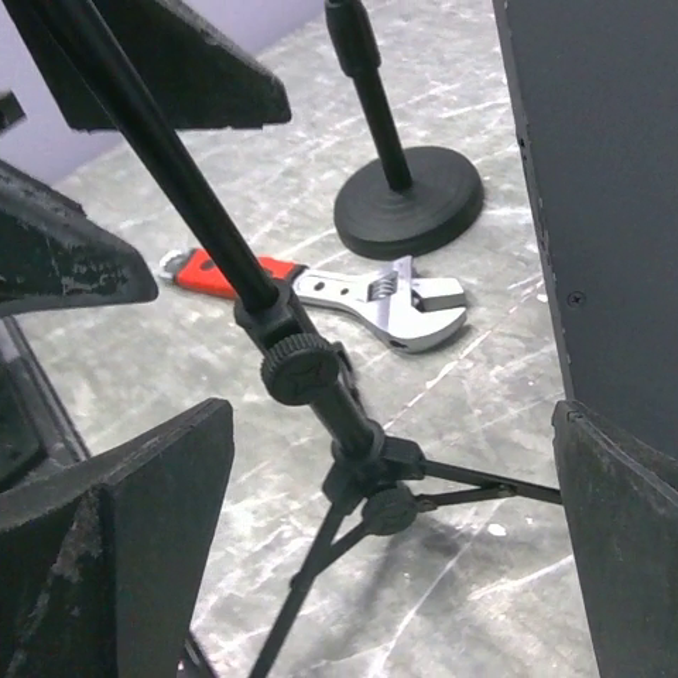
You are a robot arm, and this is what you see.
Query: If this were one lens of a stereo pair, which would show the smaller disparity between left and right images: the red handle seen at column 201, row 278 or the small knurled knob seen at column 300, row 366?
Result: the red handle
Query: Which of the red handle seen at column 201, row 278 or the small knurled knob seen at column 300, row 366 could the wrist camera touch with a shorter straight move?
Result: the small knurled knob
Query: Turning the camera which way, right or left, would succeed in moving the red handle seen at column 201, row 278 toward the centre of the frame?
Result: left
